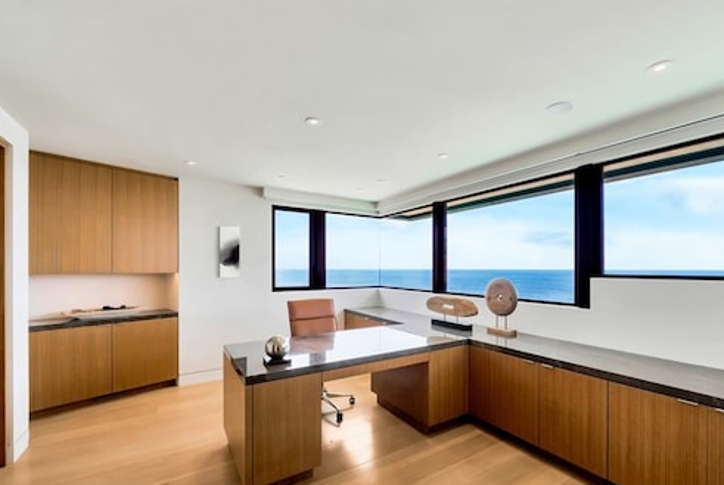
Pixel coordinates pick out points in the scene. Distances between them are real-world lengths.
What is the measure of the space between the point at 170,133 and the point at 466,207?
123 inches

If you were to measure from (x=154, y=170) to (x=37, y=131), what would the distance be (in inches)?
41.1

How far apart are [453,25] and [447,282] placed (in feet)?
10.7

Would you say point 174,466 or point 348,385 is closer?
point 174,466

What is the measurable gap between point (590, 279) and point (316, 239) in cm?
354

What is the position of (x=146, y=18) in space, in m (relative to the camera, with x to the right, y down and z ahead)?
(-0.85, -0.89, 1.51)

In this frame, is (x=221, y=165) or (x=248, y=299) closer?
(x=221, y=165)

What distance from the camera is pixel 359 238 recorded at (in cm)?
542

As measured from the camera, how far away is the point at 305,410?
200 cm

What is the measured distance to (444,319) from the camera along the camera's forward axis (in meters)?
3.75

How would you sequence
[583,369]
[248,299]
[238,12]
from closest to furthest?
[238,12] < [583,369] < [248,299]

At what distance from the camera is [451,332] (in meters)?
3.07

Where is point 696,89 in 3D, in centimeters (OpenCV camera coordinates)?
(193, -87, 181)

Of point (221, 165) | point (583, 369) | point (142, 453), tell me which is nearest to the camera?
point (583, 369)

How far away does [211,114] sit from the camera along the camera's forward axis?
2412 mm

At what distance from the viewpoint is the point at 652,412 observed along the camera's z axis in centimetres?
158

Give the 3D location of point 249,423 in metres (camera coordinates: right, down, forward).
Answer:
(-0.62, 1.03, 1.85)

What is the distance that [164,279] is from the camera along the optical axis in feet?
14.1

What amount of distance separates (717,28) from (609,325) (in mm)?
1868

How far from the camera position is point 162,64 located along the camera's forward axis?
1.83 meters

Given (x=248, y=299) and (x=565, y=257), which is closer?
(x=565, y=257)

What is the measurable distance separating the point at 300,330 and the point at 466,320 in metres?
1.80

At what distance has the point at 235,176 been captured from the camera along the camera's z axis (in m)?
4.03
